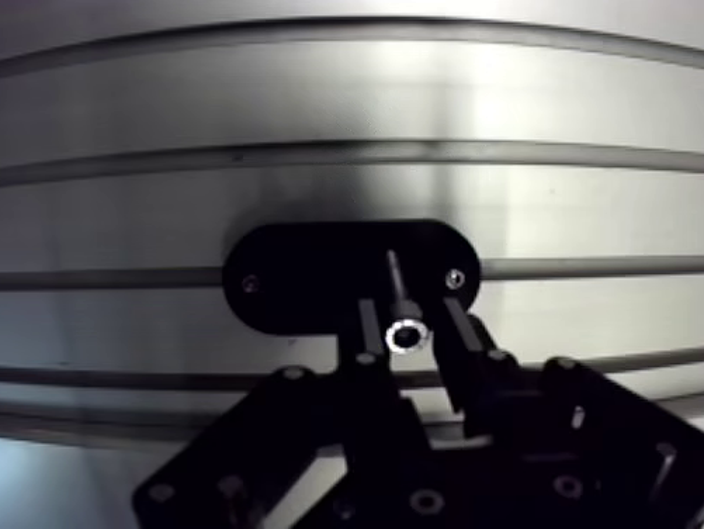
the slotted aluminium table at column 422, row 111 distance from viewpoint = 20.6 centimetres
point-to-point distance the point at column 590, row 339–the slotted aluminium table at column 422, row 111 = 13.1 centimetres
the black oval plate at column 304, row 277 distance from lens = 21.2 centimetres
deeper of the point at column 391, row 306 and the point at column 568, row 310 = The point at column 568, row 310
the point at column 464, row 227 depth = 21.9 centimetres
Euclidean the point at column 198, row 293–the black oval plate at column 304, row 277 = 4.8 centimetres
